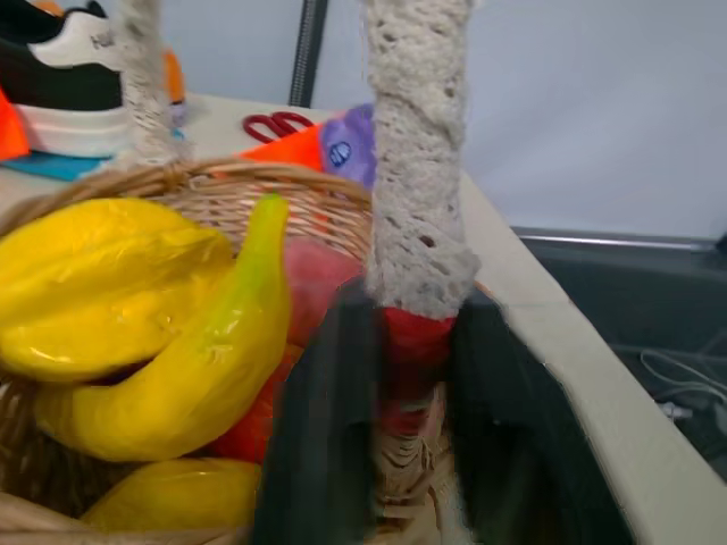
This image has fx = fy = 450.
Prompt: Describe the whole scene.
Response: A wicker basket with a pale rope-like handle sits on a light tabletop and holds shiny yellow and red fruit, including a banana. Dark gripper fingers are around the handle in the foreground. Behind the basket are a shoe, red-handled scissors and some orange and purple items, with a pale wall beyond.

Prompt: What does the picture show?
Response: A gripper at the handle of a wicker basket of fruit on a light table, with a shoe and other items behind it.

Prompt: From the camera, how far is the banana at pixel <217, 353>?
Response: 128 millimeters

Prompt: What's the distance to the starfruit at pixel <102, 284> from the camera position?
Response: 144 millimeters

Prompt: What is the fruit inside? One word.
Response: Basket

